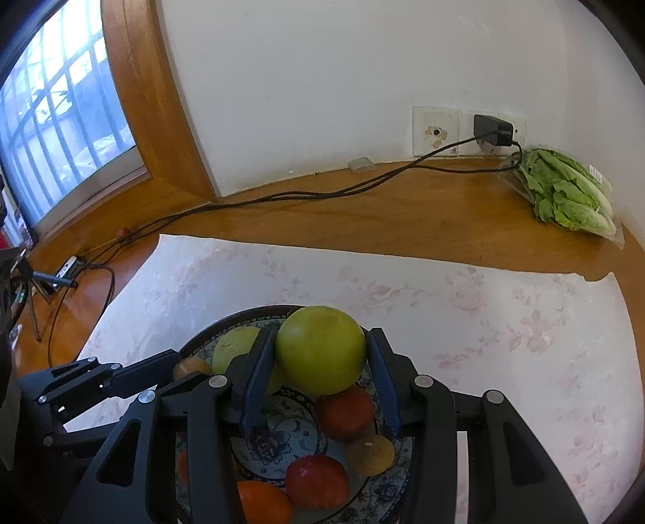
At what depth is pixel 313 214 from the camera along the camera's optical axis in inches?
11.61

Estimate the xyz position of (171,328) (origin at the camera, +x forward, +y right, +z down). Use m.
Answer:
(0.193, -0.140, 0.051)

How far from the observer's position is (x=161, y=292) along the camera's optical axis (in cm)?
22.9

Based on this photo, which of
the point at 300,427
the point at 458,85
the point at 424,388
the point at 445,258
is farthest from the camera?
the point at 458,85

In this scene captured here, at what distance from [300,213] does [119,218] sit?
35.2 cm

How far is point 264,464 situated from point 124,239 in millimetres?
421

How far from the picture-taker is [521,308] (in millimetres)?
154

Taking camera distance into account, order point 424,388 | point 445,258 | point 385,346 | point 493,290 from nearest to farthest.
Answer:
point 424,388
point 385,346
point 493,290
point 445,258

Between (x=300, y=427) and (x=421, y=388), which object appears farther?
(x=300, y=427)

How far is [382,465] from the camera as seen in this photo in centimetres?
9.0

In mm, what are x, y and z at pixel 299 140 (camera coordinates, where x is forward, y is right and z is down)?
(333, -37, -197)

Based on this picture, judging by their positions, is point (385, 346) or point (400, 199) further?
point (400, 199)

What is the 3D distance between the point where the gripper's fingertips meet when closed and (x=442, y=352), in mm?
84

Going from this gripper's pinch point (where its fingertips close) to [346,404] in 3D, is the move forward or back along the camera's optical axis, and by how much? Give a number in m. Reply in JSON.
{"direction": "back", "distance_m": 0.018}

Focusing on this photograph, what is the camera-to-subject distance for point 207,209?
0.353 m

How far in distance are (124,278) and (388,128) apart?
0.455 m

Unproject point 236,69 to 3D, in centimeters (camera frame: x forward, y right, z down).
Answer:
(23.8, -12.0, -27.6)

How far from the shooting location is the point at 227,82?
0.816ft

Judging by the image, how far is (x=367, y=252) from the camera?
0.234 metres

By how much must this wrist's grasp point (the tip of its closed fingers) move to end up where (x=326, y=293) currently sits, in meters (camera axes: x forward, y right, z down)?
(0.075, 0.001, -0.020)

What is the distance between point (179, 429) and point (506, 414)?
10.7cm

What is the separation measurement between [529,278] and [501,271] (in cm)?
3.1

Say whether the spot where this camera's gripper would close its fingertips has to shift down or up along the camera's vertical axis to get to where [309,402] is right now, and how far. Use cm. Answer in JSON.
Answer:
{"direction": "down", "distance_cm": 4.2}

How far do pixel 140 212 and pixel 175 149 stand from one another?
0.138 metres

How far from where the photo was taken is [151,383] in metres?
0.120

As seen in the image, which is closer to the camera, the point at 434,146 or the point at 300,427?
the point at 300,427

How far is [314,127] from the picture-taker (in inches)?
12.69
